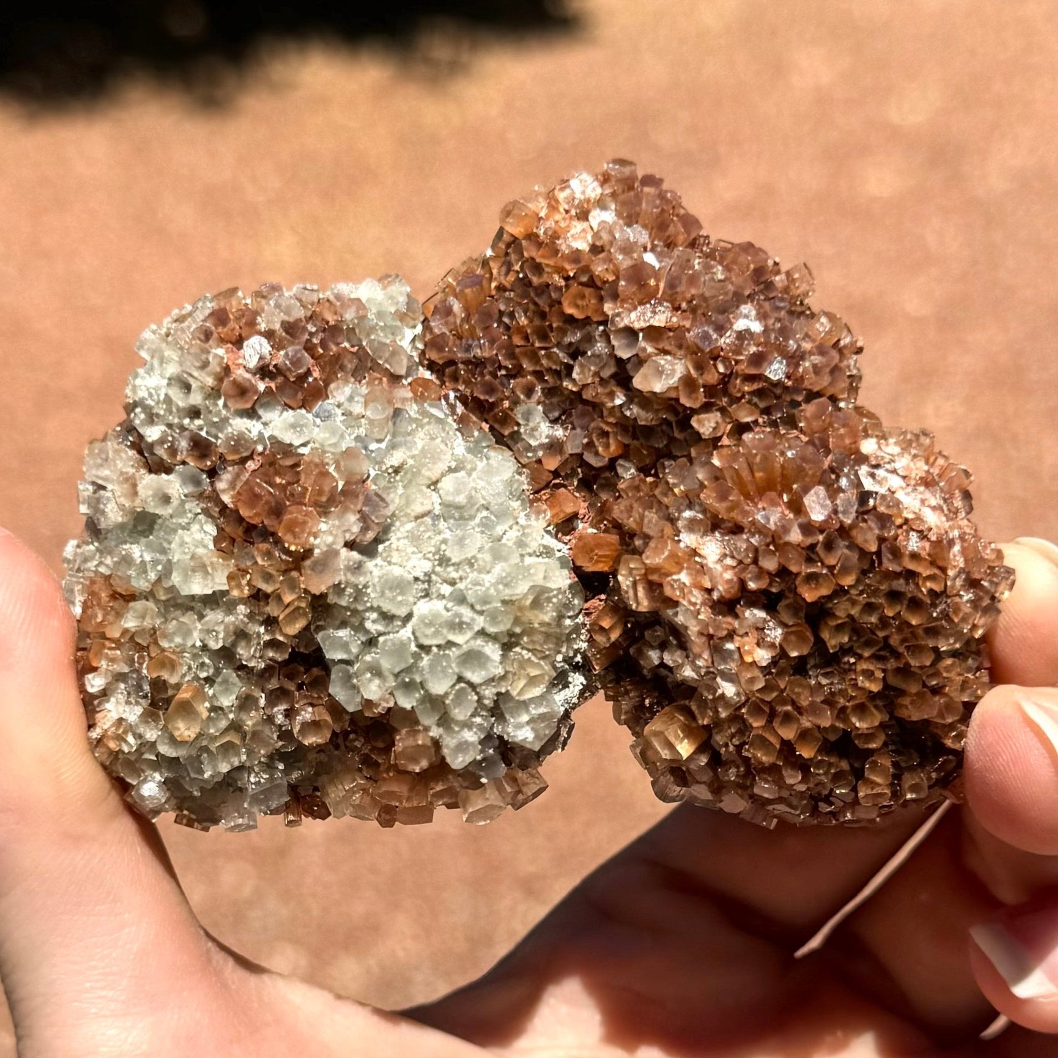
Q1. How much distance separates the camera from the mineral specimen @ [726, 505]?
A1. Roughly 143 millimeters.

